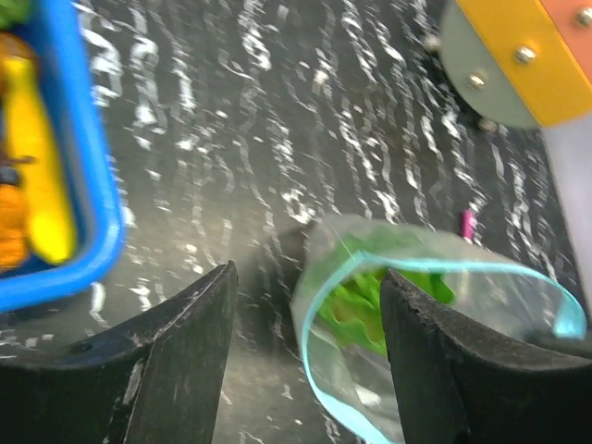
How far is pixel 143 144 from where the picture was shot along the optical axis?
1.329 feet

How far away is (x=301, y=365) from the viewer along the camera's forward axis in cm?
43.9

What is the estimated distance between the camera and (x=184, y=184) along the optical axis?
41.6cm

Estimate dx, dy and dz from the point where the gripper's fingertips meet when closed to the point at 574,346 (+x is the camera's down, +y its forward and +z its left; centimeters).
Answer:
(5.0, 6.8, -15.4)

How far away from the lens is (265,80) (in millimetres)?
477

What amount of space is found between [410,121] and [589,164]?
380mm

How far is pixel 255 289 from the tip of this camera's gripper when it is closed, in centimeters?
29.0

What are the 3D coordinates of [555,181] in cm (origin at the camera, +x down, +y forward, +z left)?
(-7.4, 70.6, -47.5)

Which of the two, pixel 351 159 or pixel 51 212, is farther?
pixel 351 159

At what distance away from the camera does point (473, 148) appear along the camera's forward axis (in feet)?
2.037

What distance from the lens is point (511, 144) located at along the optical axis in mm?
664

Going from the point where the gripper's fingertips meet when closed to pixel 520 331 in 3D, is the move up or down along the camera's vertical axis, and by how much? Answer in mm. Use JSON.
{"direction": "down", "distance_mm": 49}

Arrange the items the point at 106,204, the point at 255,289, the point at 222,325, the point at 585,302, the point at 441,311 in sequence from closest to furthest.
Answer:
the point at 441,311, the point at 222,325, the point at 106,204, the point at 255,289, the point at 585,302

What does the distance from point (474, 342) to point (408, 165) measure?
0.504m

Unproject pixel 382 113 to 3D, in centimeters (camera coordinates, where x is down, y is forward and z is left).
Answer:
(-15.0, 54.9, -12.0)

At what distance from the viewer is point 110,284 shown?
37.2cm

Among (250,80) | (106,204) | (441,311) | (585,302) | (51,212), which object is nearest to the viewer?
(441,311)

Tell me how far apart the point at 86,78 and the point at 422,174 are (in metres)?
0.434

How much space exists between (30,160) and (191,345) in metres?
0.307

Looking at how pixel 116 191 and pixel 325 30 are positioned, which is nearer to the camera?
pixel 116 191

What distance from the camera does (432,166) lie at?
57.4 centimetres

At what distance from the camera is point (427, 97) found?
0.594m

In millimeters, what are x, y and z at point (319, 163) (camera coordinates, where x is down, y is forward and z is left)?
(-72, 492, -30)

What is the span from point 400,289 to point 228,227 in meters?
0.330

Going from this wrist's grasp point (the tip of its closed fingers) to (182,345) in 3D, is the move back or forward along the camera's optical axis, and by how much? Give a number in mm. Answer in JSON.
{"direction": "back", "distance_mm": 58}

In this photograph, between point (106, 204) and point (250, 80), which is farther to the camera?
point (250, 80)

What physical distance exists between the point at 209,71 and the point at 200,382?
409mm
